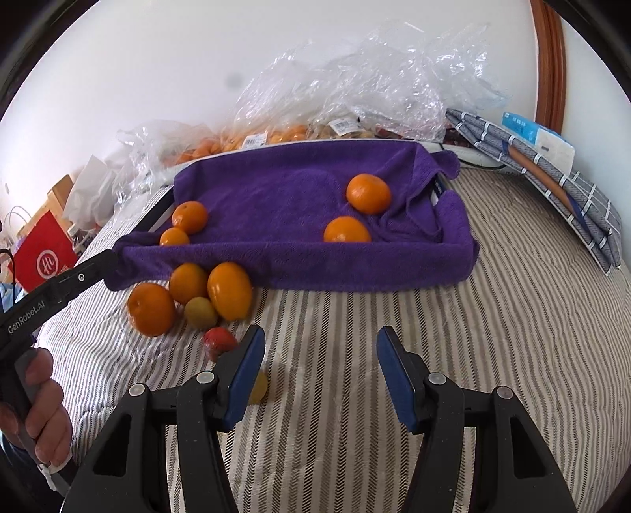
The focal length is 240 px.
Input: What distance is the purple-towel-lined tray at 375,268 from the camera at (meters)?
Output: 0.154
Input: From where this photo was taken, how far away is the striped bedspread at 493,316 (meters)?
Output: 0.139
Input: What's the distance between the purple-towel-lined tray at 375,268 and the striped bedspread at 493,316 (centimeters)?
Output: 9.6
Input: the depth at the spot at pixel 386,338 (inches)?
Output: 3.8
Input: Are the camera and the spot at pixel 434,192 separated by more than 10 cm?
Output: yes
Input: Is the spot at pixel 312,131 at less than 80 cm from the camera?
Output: yes
